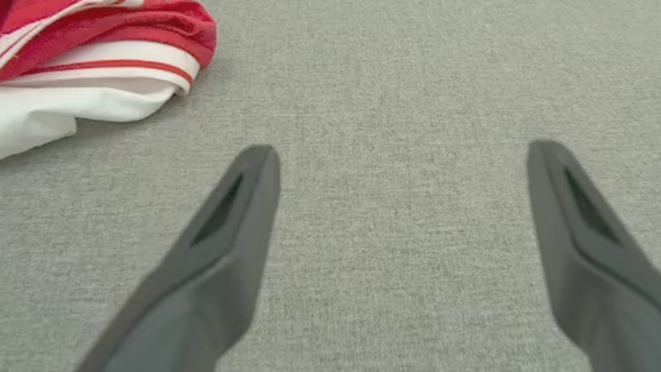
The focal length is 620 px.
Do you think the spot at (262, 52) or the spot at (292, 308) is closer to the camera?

The spot at (292, 308).

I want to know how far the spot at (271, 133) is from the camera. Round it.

29 centimeters.

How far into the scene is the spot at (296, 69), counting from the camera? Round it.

33 centimeters.

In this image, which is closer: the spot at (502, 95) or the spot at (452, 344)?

The spot at (452, 344).

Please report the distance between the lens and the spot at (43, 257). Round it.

24 centimeters.

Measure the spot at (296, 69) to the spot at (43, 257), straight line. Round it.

15 centimeters.

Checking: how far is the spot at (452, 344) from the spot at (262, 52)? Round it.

19 centimeters.

